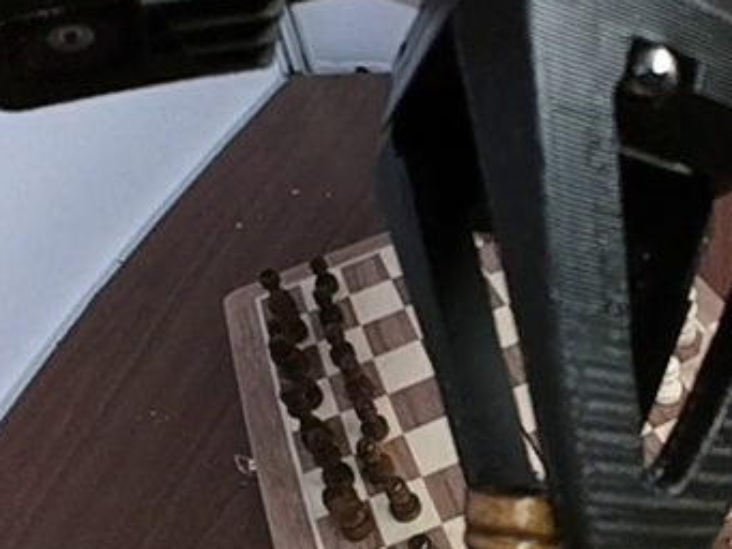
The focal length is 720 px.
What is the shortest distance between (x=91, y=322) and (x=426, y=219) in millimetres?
519

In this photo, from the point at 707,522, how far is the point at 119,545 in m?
0.405

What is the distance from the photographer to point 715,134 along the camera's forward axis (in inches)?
3.39

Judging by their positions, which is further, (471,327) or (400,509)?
(400,509)

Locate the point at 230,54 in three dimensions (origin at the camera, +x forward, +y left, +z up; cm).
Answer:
(10.7, 2.1, 3.3)

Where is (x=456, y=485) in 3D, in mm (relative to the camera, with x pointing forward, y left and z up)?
(353, -44, -107)

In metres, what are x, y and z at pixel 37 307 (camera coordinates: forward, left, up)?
(0.588, 0.287, -0.030)

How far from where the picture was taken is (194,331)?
53.7cm

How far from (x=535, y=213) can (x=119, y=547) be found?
0.410 meters

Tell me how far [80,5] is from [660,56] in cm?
7.6

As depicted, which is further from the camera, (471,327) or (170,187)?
(170,187)

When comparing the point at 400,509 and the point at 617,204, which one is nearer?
the point at 617,204

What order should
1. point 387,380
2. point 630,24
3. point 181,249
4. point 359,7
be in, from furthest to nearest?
point 359,7 → point 181,249 → point 387,380 → point 630,24

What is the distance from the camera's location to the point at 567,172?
0.252 feet

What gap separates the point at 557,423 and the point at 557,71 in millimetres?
40

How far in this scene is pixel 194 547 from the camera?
395 mm

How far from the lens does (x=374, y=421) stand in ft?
1.258

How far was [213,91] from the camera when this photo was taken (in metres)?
0.767

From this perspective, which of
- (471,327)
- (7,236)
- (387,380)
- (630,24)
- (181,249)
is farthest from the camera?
(181,249)

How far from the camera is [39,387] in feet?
1.766

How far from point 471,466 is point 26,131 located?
56.7 cm

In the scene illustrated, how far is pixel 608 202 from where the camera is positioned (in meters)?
0.078

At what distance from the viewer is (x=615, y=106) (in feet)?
0.254
